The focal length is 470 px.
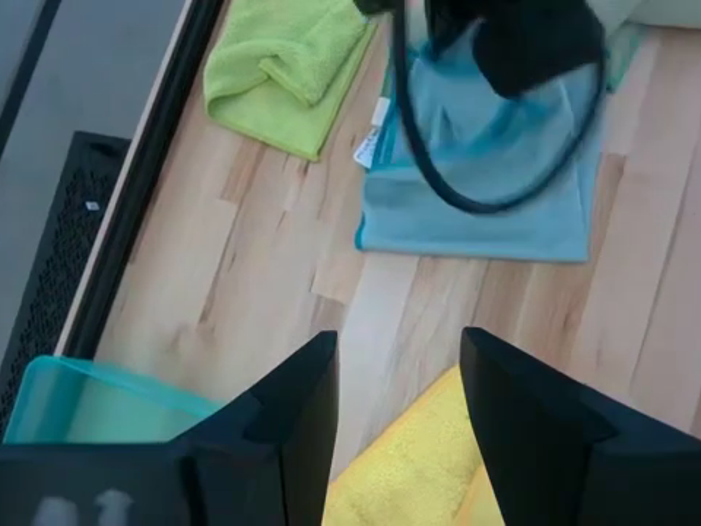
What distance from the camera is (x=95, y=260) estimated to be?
45.2 cm

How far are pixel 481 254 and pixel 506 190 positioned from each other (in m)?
0.056

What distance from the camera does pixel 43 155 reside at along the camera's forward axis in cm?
160.3

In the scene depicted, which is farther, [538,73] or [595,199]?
[595,199]

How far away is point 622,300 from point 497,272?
0.092m

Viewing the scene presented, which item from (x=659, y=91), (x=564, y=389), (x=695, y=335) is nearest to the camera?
(x=564, y=389)

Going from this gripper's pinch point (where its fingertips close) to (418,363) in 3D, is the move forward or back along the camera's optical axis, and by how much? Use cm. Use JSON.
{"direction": "forward", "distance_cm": 26.7}

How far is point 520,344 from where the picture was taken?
0.361 metres

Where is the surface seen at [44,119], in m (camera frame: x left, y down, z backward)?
(1.055, -0.496, -1.627)

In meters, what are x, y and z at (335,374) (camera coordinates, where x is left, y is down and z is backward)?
(0.003, 0.022, -0.093)

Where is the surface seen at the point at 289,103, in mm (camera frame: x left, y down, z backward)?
(56, -148, -440)

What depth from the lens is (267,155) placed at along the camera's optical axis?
0.441 metres

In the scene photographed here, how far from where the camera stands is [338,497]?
37.2 cm

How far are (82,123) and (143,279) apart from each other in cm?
141.6

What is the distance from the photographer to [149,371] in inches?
17.09

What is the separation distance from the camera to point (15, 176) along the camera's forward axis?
1.620m

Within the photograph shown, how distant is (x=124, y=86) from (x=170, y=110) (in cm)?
131.0

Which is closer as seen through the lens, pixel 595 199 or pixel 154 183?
pixel 595 199

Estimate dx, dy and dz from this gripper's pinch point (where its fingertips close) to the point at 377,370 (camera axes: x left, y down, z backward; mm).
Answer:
(-11, 67, -274)

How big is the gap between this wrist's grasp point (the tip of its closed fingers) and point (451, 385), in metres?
0.274

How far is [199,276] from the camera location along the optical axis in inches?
17.22

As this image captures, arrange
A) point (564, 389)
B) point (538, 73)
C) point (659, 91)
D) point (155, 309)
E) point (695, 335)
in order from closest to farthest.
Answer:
point (564, 389), point (538, 73), point (695, 335), point (659, 91), point (155, 309)

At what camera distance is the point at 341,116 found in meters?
0.429

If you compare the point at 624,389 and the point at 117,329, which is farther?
the point at 117,329

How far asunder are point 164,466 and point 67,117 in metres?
1.899

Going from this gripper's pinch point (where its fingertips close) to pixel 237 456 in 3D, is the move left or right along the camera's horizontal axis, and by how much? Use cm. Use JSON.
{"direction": "left", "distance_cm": 2.1}

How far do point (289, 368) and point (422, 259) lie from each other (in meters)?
0.316
